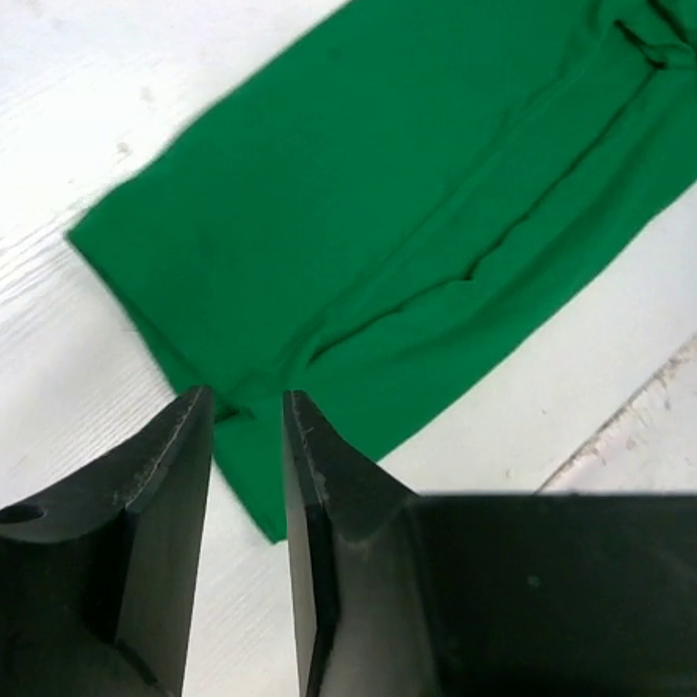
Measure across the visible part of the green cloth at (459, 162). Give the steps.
Actual size ≈ 22.6 cm
Edges: (340, 11), (568, 300)
Apparent size = sqrt((568 - 340)^2 + (300 - 11)^2) = 368 px
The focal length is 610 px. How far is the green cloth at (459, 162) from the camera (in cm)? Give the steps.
Depth = focal length * actual size / apparent size = 610 * 22.6 / 368 = 37.5 cm
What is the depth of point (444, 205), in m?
0.354
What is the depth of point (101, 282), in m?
0.308
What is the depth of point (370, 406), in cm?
35.7
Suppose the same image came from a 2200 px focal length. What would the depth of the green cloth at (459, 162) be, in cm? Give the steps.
Depth = focal length * actual size / apparent size = 2200 * 22.6 / 368 = 135.1 cm
